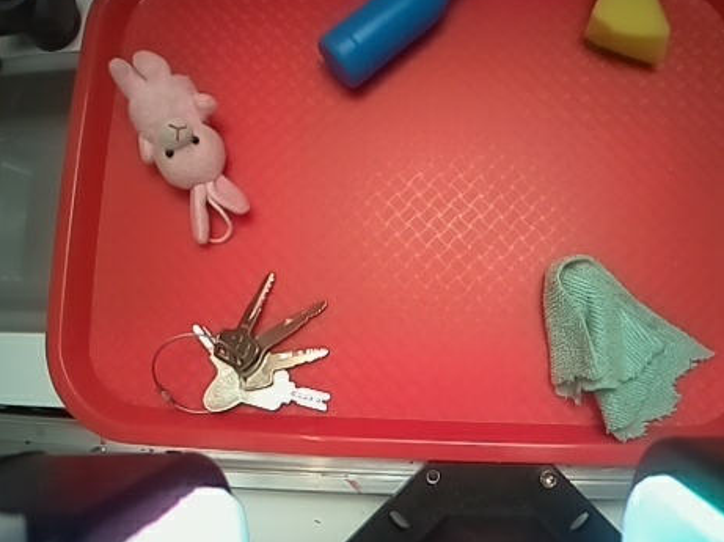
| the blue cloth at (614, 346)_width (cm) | 6 |
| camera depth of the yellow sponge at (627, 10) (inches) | 11 |
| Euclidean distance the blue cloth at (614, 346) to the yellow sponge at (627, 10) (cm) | 20 |
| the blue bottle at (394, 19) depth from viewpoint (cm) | 29 |
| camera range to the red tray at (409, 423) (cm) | 29 |
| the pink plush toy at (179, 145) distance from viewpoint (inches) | 11 |
